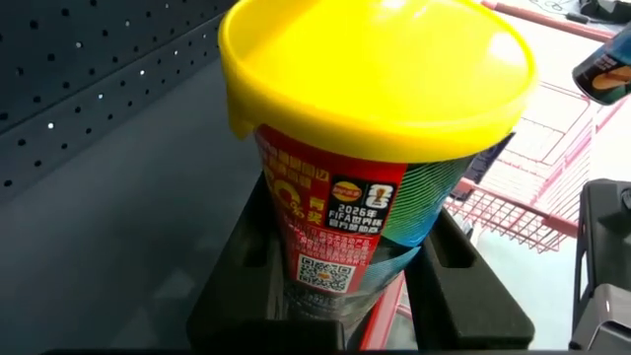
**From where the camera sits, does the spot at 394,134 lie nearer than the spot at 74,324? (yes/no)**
yes

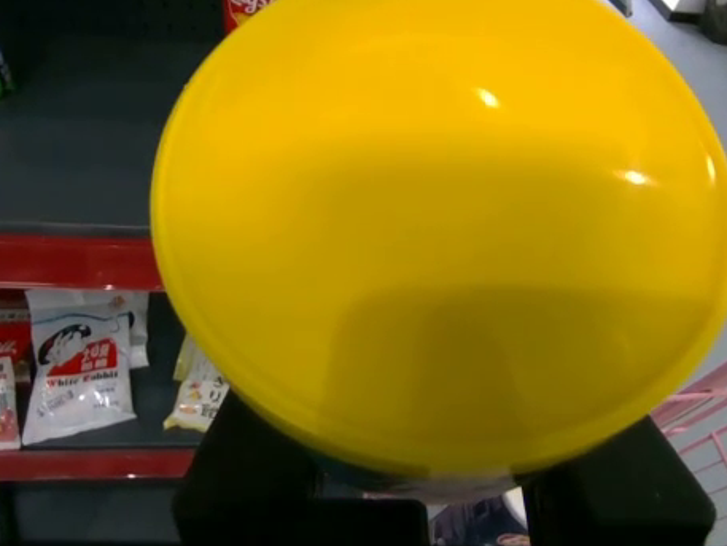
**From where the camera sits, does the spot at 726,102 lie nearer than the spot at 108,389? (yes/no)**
no

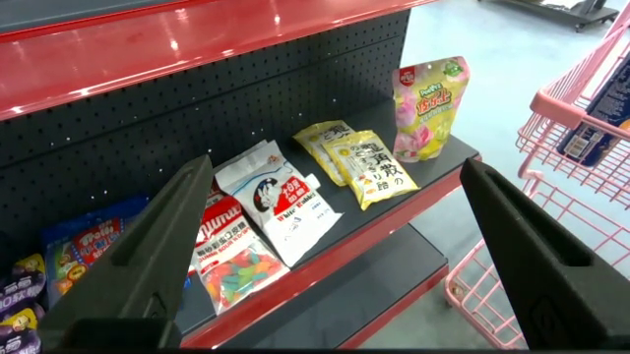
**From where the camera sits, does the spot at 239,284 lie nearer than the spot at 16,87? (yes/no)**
no

